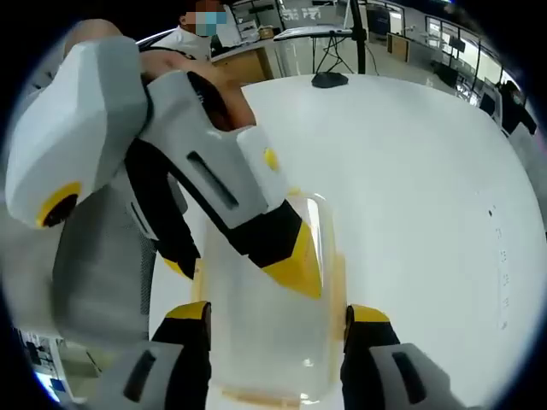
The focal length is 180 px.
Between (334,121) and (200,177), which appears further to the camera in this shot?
(334,121)

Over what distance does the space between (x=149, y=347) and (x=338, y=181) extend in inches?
9.86

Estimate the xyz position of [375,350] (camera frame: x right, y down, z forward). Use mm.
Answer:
(42, 55, 50)

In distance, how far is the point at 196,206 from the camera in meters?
0.27

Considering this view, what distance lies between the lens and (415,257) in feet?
0.53

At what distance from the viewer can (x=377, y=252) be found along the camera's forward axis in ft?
0.58

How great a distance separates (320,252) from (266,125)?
26.1cm

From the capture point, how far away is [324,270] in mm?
185

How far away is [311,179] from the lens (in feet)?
0.79

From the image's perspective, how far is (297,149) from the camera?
0.886ft

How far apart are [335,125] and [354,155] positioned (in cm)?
8.0

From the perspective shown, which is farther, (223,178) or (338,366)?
(338,366)

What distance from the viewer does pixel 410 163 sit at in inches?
8.42

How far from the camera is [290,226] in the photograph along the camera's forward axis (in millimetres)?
78

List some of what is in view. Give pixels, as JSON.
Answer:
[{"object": "yellow latch strip", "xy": [335, 274]}, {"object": "tripod stand", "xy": [360, 53]}, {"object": "clear container", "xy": [268, 325]}]

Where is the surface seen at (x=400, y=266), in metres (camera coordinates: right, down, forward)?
(0.143, 0.056, 0.163)

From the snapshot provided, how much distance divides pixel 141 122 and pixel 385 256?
0.23 m

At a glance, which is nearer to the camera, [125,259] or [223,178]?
[223,178]
